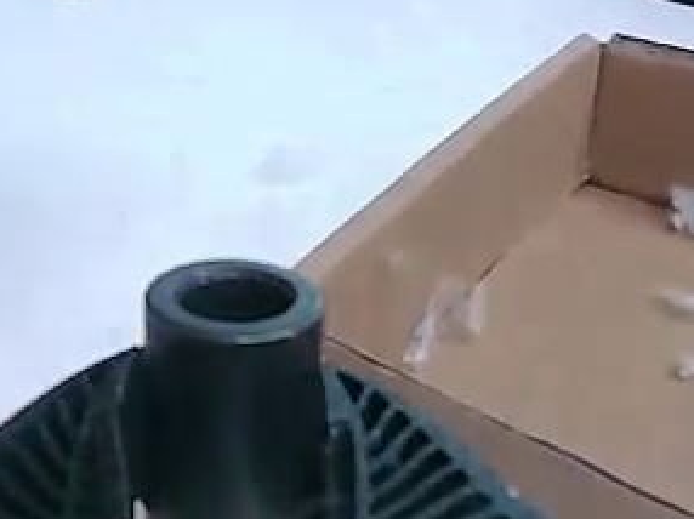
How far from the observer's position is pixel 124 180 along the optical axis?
32.4cm

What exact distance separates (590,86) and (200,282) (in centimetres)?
19.7

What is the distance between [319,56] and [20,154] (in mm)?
128

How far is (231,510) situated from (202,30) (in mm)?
331

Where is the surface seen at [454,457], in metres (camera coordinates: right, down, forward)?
(0.011, 0.020, 0.112)

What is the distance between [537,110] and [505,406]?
7.7 cm

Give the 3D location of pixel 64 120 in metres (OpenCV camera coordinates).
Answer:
(-0.094, -0.046, 0.355)

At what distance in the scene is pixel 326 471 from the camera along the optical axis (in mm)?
125

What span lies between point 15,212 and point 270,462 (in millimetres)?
207

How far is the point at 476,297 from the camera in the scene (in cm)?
27.6

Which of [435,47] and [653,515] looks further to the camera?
[435,47]

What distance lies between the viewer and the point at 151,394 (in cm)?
12.0

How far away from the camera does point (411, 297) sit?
247 mm

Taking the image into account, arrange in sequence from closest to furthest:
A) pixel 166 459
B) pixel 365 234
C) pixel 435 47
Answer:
pixel 166 459, pixel 365 234, pixel 435 47

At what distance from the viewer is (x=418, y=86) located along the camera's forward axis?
39.7 centimetres

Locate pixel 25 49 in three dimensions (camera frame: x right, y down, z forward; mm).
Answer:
(-121, -79, 401)

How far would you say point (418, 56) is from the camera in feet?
1.371

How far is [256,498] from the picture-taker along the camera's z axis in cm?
12.1

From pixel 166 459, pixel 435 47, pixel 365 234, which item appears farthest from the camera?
pixel 435 47

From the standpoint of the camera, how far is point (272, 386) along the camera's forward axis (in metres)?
0.117

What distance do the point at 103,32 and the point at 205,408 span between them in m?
0.330

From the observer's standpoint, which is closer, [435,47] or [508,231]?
[508,231]

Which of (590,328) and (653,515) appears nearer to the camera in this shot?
(653,515)
